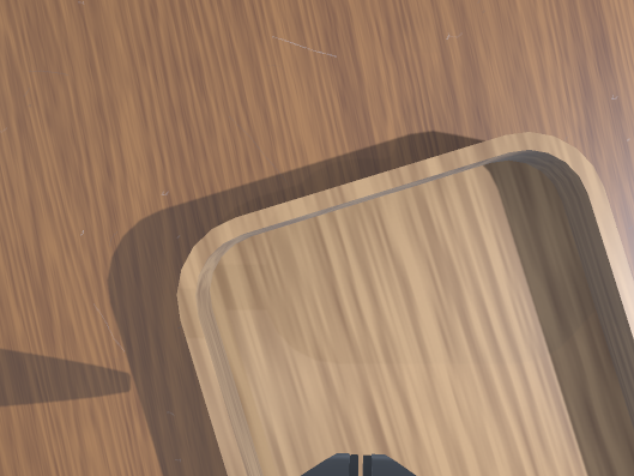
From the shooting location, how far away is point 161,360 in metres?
0.23

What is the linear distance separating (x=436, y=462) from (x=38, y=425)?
0.454 ft

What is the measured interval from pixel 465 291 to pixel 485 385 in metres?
0.03

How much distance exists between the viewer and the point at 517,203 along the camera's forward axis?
0.728ft

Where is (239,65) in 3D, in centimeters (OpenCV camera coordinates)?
(-2.7, -6.1, 22.8)

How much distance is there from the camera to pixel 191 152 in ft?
0.75

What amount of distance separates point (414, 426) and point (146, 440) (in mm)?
93

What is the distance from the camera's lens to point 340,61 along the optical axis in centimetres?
22.8

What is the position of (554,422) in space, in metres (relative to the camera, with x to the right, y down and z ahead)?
(0.083, 0.064, 0.220)

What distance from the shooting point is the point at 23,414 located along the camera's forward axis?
0.23m

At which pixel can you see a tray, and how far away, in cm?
(442, 341), 22.1 cm

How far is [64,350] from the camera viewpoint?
228 millimetres

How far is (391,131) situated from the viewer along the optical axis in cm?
22.7

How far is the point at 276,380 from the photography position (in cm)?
22.3
